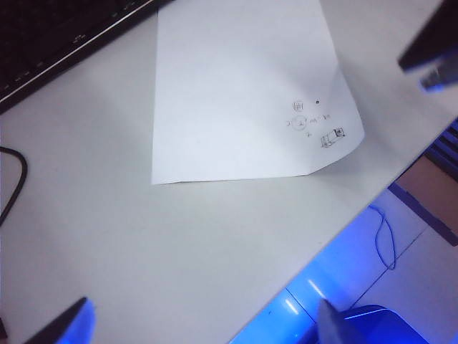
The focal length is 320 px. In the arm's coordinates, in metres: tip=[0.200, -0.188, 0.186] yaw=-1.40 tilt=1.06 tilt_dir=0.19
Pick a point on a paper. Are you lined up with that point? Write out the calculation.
Paper: pixel (236, 94)
Spot straight below the gripper: below the picture
Offset right in the picture: about 0.002 m
Offset up in the picture: about 0.235 m
Picture right, in the arm's axes = (cos(yaw), sin(yaw)) = (cos(-1.40), sin(-1.40)) = (0.170, -0.985)
Picture up, in the arm's axes = (-sin(yaw), cos(yaw)) = (0.985, 0.170)
Move = offset right * picture right + offset up * picture up = 0.002 * (0.170, -0.985) + 0.235 * (0.985, 0.170) = (0.232, 0.038) m
Target = tip + move = (0.200, -0.188) + (0.232, 0.038) = (0.432, -0.150) m
Distance to move = sqrt(0.232^2 + 0.038^2) = 0.235 m
Lined up (within 0.02 m)? 0.235 >= 0.02, so no
